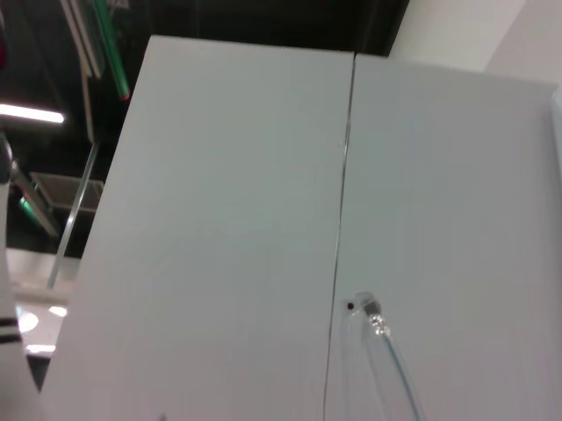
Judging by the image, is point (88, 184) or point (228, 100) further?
point (88, 184)

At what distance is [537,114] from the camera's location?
3.509 feet

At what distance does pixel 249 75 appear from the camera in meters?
1.073

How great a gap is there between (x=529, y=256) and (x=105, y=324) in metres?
0.714

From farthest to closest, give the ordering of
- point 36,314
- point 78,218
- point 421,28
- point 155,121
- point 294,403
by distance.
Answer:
1. point 78,218
2. point 36,314
3. point 421,28
4. point 155,121
5. point 294,403

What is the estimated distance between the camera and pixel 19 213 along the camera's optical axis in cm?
509.8

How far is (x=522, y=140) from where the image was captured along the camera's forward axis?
3.399 feet

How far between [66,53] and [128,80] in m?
0.532

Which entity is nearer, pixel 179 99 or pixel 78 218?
pixel 179 99

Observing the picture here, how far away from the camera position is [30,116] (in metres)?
4.469

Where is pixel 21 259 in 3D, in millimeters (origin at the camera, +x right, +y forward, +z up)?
(-2502, 5057, -440)

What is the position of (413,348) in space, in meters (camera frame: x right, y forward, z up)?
(0.203, 0.861, -0.219)

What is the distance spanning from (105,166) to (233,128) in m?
4.187

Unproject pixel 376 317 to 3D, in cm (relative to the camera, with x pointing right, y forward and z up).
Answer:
(14.7, 88.0, -17.3)

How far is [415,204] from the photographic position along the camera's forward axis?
3.174 feet

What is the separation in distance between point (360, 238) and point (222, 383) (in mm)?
337

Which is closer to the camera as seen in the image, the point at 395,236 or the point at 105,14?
the point at 395,236

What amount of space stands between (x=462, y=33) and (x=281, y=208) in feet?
5.957

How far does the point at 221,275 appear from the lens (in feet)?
2.936

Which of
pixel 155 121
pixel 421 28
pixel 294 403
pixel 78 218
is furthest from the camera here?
pixel 78 218

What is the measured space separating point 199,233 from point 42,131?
4.376m

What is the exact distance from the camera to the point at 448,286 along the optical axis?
35.57 inches

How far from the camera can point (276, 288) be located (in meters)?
0.893
